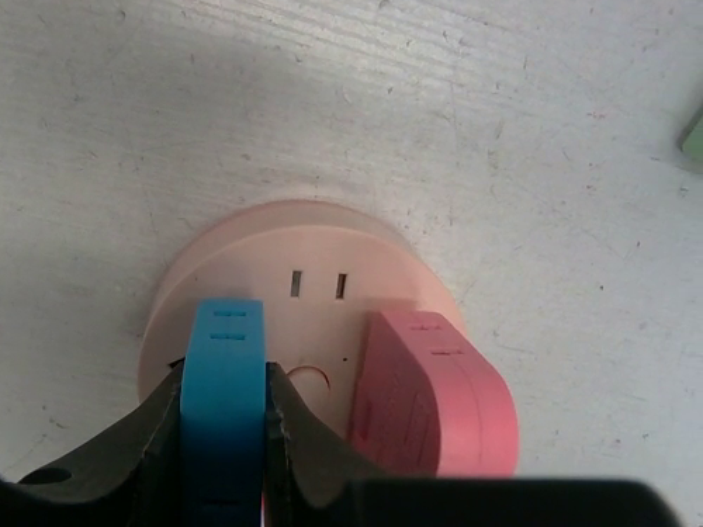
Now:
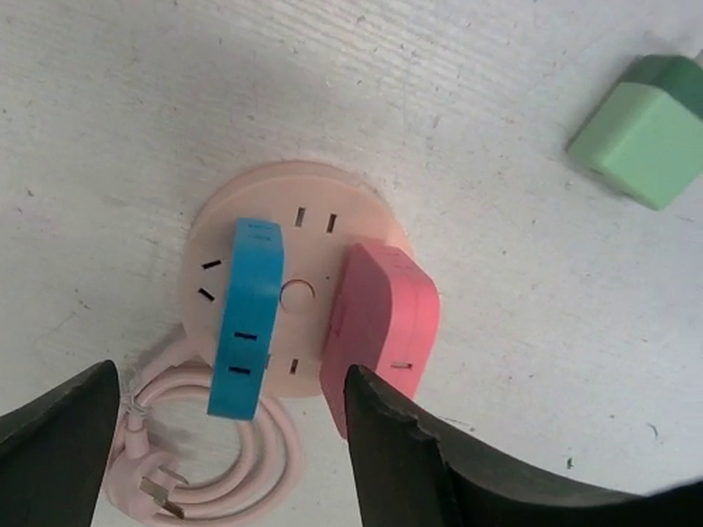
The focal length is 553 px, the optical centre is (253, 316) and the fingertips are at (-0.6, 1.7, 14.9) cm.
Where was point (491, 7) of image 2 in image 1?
out of view
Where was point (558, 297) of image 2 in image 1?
[676, 334]
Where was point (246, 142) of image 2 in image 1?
[245, 190]
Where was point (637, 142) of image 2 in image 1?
out of view
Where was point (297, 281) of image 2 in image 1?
[303, 369]
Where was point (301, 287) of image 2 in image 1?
[310, 376]
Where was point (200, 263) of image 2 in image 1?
[168, 361]
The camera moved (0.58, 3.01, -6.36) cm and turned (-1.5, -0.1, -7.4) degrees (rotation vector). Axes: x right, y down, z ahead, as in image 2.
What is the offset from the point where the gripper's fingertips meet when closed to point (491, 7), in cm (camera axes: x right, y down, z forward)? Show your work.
In image 1: out of view, so can't triangulate
Depth by eye ~ 20.9 cm
Right of the camera ~ 9.1 cm
Down from the camera ~ -11.8 cm
Offset = (right, down, depth) - fingertips = (9.1, -11.8, 20.9) - (-0.6, 1.7, 14.9) = (9.7, -13.5, 6.0) cm
Between the fingers? no
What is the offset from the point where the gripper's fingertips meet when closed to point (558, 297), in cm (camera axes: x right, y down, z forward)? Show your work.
In image 1: (676, 334)
Lens distortion: small
Without the rotation = (676, 334) rotated by (1.5, 0.1, 7.4) degrees = (672, 374)
Disparity in x = 672 - 558 = 114 px
Pixels from centre = 672 - 253 = 419 px
Depth = (focal length * move right - pixels from centre * move ahead) / disparity = (553 * 0.58 - 419 * (-6.36)) / 114 = (320.74 - (-2664.84)) / 114 = 2985.58 / 114 = 26.2 cm
Right of the camera ~ 14.7 cm
Down from the camera ~ -0.9 cm
Offset = (right, down, depth) - fingertips = (14.7, -0.9, 26.2) - (-0.6, 1.7, 14.9) = (15.3, -2.6, 11.3) cm
Between the fingers? no
